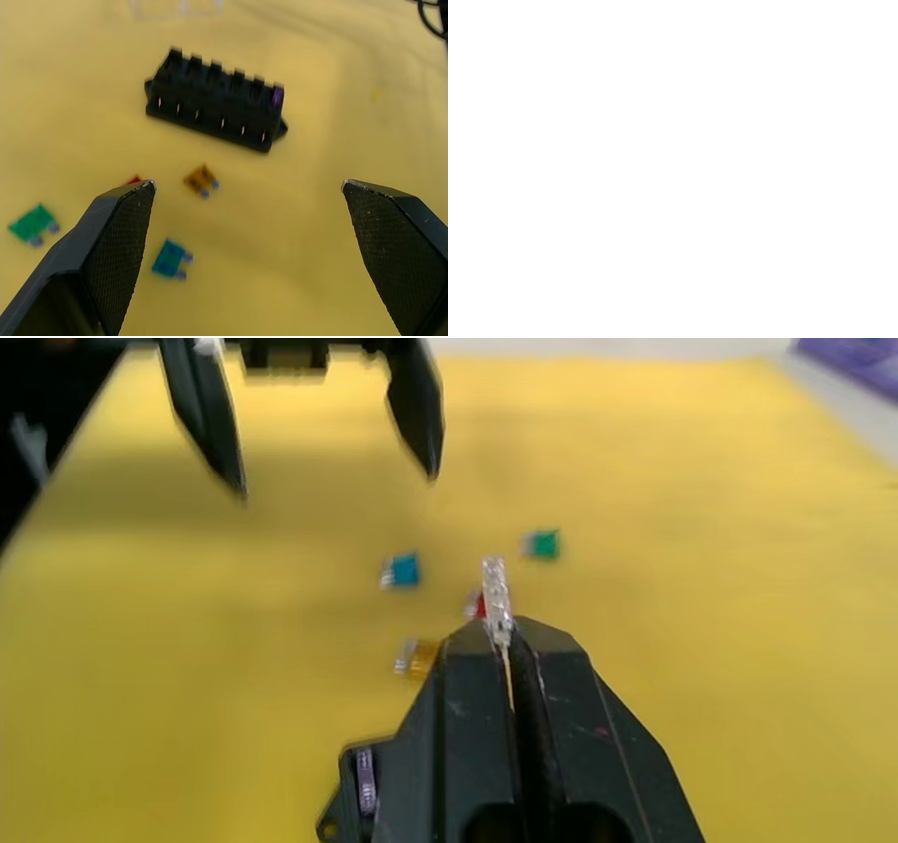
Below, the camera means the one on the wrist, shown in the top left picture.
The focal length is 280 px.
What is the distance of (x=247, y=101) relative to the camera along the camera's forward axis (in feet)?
0.606

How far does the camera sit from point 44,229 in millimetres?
139

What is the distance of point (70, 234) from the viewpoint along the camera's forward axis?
0.207ft

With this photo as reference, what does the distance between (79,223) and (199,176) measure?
111mm

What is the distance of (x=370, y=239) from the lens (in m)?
0.085

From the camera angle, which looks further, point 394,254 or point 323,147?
point 323,147

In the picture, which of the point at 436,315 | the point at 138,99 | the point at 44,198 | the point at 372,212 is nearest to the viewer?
the point at 436,315

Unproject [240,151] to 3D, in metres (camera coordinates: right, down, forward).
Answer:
(0.011, -0.012, 0.194)

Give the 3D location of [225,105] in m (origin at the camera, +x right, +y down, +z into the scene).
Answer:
(0.001, -0.042, 0.185)

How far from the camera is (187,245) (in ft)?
0.468

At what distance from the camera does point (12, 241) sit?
13.4 centimetres

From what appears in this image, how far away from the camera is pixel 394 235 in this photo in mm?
73

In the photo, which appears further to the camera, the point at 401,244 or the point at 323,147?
the point at 323,147

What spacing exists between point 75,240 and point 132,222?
0.021 meters

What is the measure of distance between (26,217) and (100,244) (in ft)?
0.362

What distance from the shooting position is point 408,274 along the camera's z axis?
0.067 metres

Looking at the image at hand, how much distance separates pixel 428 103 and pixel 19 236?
332mm

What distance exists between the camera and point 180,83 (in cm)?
18.4

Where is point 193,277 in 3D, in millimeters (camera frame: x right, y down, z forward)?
(-15, 53, 134)

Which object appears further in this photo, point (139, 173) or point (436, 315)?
point (139, 173)

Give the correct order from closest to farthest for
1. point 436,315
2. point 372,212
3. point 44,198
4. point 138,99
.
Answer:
point 436,315
point 372,212
point 44,198
point 138,99

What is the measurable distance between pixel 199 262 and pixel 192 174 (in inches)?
2.26

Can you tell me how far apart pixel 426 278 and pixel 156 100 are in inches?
6.78
